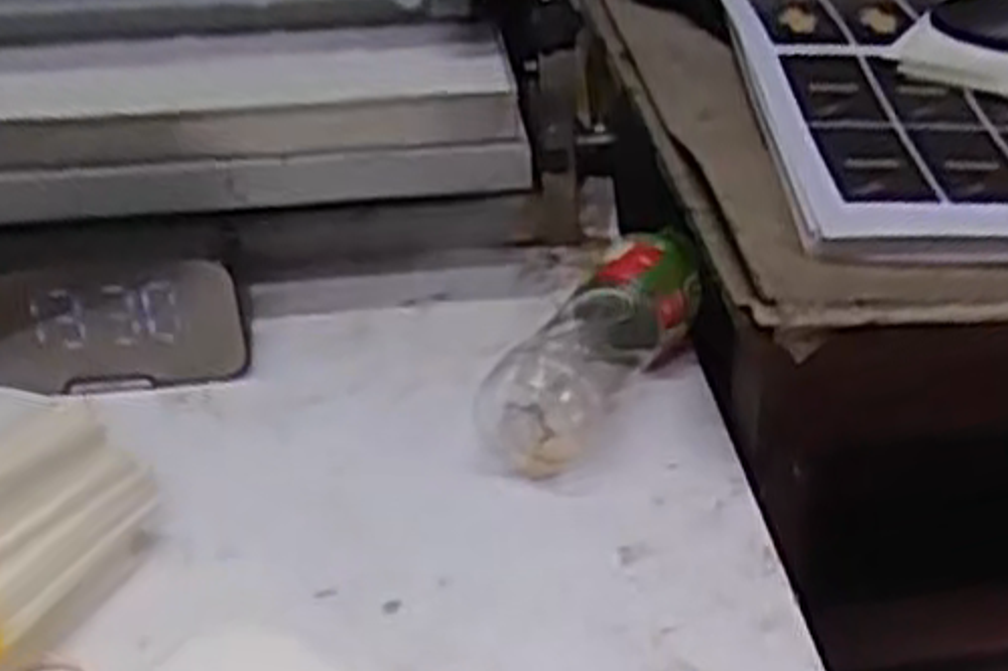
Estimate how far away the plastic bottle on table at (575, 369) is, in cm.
67.4
